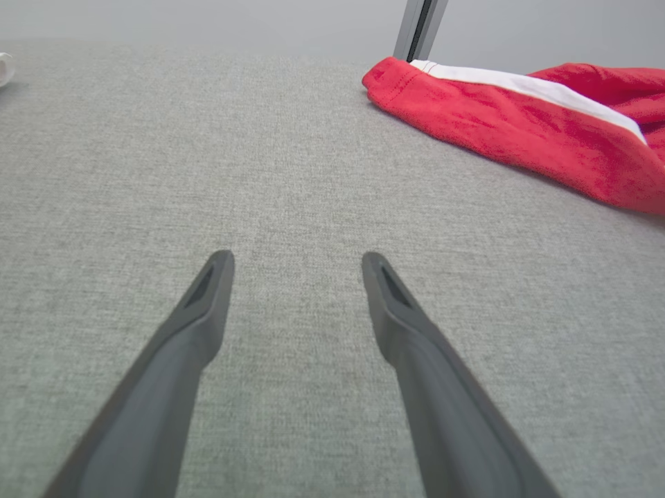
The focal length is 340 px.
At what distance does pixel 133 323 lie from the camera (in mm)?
118

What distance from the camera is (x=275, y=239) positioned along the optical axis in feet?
0.49

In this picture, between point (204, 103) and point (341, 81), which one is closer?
point (204, 103)

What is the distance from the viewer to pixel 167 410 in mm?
61

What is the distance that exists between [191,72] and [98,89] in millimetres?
71

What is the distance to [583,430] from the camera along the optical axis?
12.2 cm

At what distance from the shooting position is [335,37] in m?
0.59

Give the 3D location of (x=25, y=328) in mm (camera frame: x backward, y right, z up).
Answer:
(-110, -108, -28)

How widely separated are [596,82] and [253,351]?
287mm

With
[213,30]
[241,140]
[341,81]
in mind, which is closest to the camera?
[241,140]

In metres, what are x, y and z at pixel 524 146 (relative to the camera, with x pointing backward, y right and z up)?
(-0.210, 0.117, 0.063)

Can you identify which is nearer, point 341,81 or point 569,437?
point 569,437

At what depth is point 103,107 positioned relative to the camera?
0.20 m

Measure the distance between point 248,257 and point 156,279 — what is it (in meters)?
0.04

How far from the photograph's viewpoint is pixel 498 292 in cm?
15.2

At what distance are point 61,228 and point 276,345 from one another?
0.11 m

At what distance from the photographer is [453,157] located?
0.21 m

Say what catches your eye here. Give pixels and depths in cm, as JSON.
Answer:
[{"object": "garment", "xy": [566, 138], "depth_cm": 20.9}]
